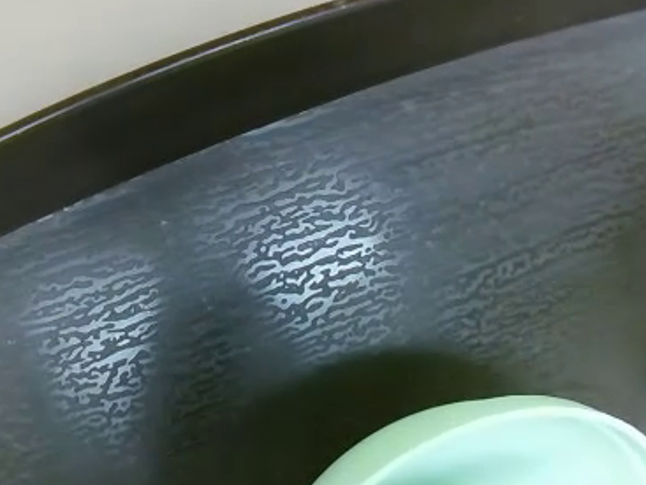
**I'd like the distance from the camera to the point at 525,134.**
17.3 cm

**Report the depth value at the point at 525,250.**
17.6 cm

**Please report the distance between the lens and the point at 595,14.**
18.1 cm

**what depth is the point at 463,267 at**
17.0 cm

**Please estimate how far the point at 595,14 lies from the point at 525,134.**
5.1 cm

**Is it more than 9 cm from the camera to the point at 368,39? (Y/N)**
Y

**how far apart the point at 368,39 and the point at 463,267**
6.5 cm

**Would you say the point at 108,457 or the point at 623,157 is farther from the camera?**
The point at 623,157

